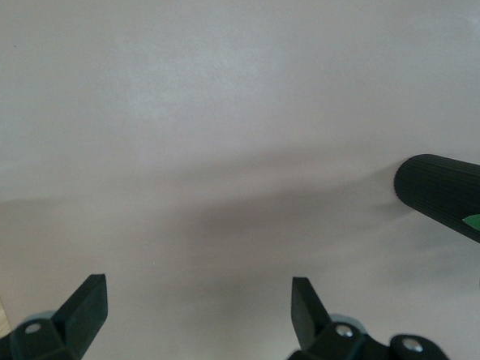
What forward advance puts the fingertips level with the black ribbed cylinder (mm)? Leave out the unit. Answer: 258
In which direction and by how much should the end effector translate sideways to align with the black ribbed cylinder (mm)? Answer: 309 right
